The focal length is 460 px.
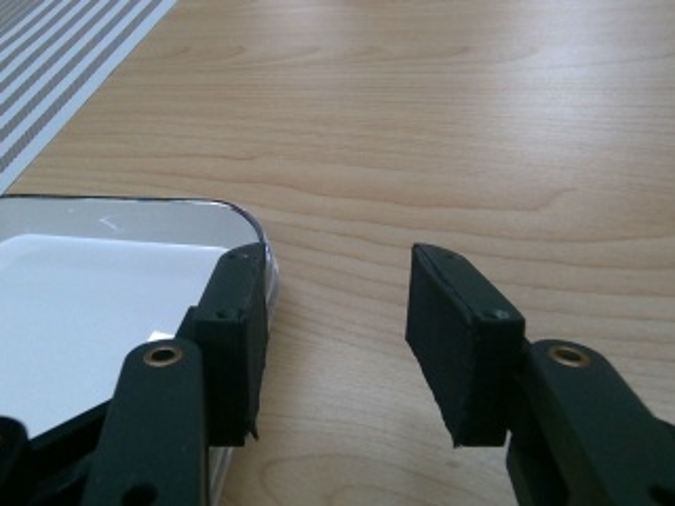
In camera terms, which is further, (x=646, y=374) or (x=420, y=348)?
(x=646, y=374)

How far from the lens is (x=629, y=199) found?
6.93 inches

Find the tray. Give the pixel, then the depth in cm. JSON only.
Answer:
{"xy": [45, 306], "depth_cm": 17.7}

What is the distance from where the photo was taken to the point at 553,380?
0.07 meters

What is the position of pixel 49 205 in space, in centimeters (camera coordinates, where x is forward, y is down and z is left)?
(18.8, -2.1, 12.5)

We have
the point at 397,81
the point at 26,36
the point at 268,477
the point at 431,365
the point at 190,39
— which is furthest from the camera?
the point at 26,36

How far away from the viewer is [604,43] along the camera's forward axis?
0.763 feet

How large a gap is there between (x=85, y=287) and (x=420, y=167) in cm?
14.9

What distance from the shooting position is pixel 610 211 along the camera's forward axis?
174 mm

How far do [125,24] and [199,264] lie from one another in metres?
0.26

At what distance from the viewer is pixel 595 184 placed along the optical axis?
18.2 cm

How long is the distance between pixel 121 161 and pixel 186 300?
111 mm

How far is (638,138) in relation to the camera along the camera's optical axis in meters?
0.19

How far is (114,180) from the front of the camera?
227 millimetres

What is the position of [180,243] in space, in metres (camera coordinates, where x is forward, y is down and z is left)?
(0.185, -0.004, 0.065)

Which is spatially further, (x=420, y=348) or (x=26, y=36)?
(x=26, y=36)

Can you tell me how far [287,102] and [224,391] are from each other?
197 mm

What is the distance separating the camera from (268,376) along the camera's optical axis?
0.15 meters
